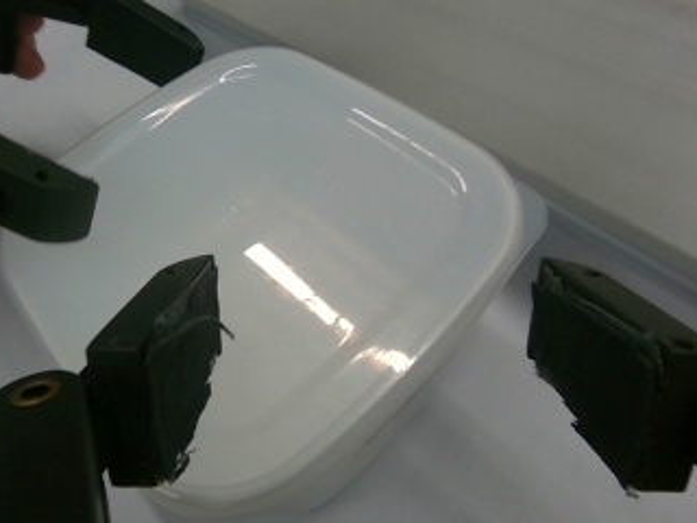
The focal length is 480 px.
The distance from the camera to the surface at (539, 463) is 14.4 centimetres.
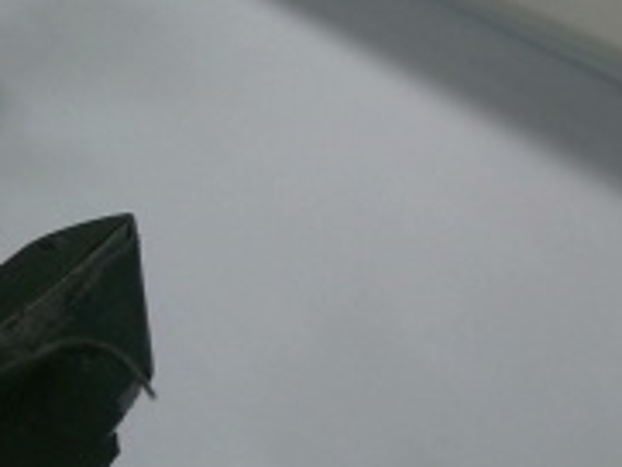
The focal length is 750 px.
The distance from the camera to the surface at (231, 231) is 24.4 centimetres.
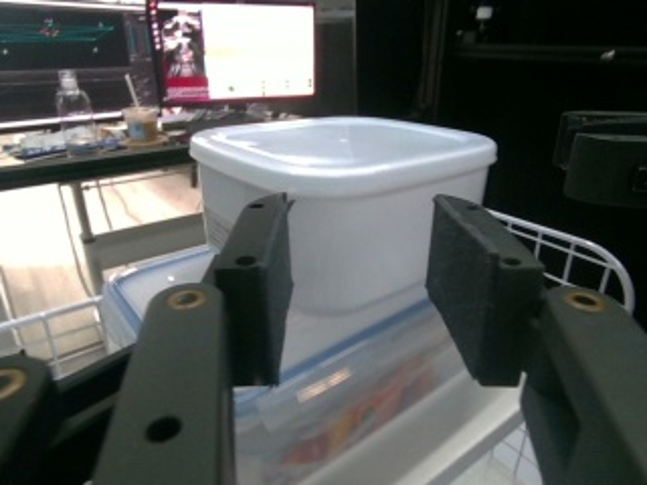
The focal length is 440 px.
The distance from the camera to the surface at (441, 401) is 23.3 centimetres.
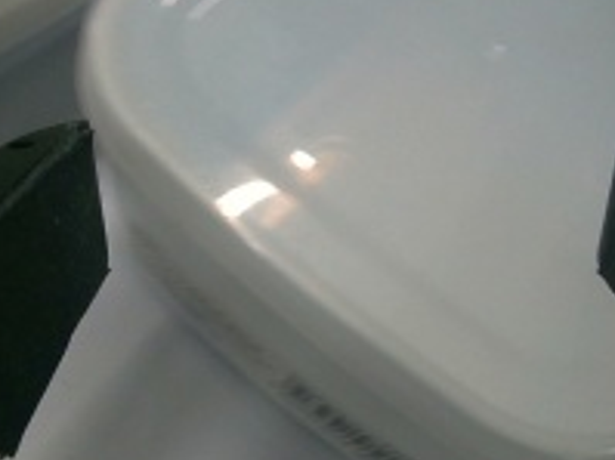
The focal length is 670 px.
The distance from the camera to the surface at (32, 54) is 17.5 centimetres.
